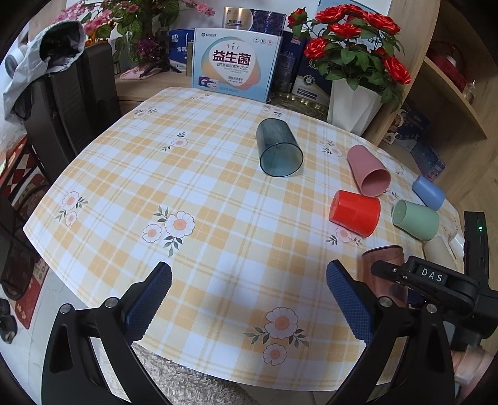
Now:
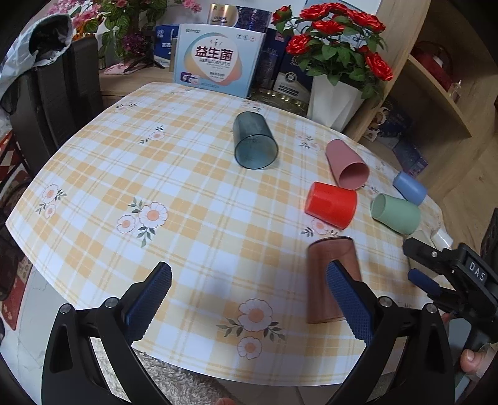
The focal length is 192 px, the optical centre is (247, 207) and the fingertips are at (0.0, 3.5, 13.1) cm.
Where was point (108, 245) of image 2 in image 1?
[134, 254]
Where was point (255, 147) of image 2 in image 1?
[278, 154]
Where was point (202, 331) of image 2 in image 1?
[229, 339]
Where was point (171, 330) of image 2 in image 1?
[198, 339]
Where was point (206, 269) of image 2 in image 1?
[234, 279]
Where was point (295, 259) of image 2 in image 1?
[320, 267]
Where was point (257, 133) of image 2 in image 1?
[282, 141]
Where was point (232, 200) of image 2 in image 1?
[258, 208]
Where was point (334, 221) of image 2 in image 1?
[357, 229]
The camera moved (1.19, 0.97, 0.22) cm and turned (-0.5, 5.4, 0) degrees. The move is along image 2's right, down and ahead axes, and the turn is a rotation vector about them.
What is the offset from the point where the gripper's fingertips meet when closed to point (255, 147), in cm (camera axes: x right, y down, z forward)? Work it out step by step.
Same point in image 1: (278, 154)
Lens distortion: small
Corrected for the turn = (278, 154) rotated by (0.5, -5.4, 0) degrees = (260, 153)
Disparity in y = 153 - 147 = 6 px, too small to triangulate
Estimated depth: about 33.7 cm
Right of the camera: about 1.3 cm
Down from the camera: about -10.7 cm
From the fingertips = (right, down, depth) - fingertips = (1.3, -10.7, 33.7) - (0.0, 3.5, 13.1) = (1.3, -14.2, 20.6) cm
Between the fingers? no
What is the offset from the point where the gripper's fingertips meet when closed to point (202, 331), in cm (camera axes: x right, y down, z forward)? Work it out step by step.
Same point in image 1: (229, 339)
Lens distortion: too large to triangulate
Estimated depth: about 16.4 cm
Right of the camera: about -4.7 cm
Down from the camera: about 12.8 cm
From the fingertips = (right, down, depth) - fingertips = (-4.7, 12.8, 16.4) - (0.0, 3.5, 13.1) = (-4.7, 9.3, 3.3) cm
Between the fingers? no
